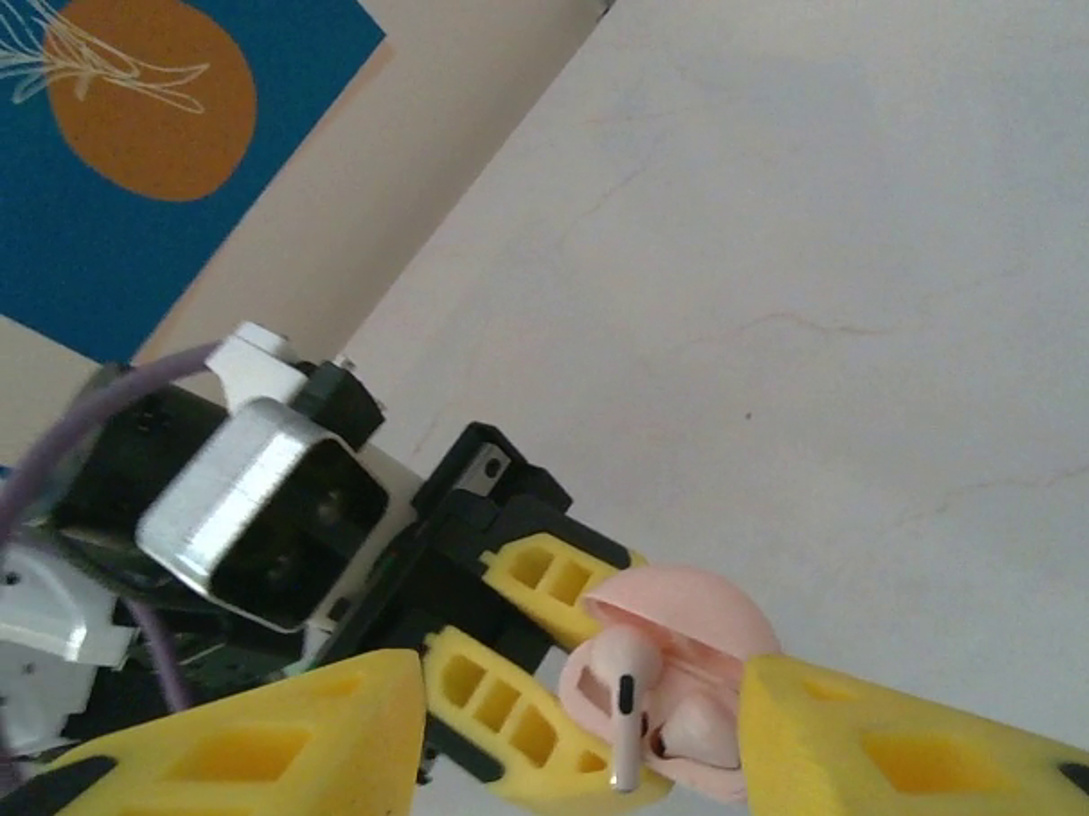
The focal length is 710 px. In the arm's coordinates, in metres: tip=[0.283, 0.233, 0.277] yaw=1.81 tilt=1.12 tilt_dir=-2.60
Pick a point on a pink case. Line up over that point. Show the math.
Pink case: pixel (708, 628)
Where the gripper would land: (739, 745)
Offset right in the image ≈ 0.000 m
Offset up in the image ≈ 0.021 m
Image right, in the arm's axes = (cos(yaw), sin(yaw)) = (cos(1.81), sin(1.81)) = (-0.237, 0.972)
Image up, in the arm's axes = (-sin(yaw), cos(yaw)) = (-0.972, -0.237)
Move = offset right × image right + offset up × image up = 0.000 × (-0.237, 0.972) + 0.021 × (-0.972, -0.237) = (-0.020, -0.005) m
Goal = tip + move = (0.283, 0.233) + (-0.020, -0.005) = (0.263, 0.228) m
Distance to move = √((-0.020)² + (-0.005)²) = 0.021 m
Lined up already (within 0.02 m)? 0.021 ≥ 0.02, so no
